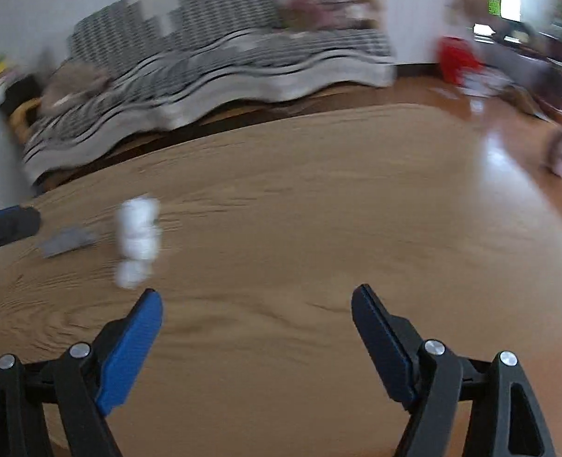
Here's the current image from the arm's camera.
how far away is the surface at [200, 329] from the surface at [147, 49]
(in mm) Just the number.
1468
Verify: the surface at [460, 99] has smaller depth from the camera than the surface at [333, 21]. Answer yes or no.
No.
So is the surface at [292, 2] further from the camera than 1700 mm, would you say? Answer yes or no.
No.
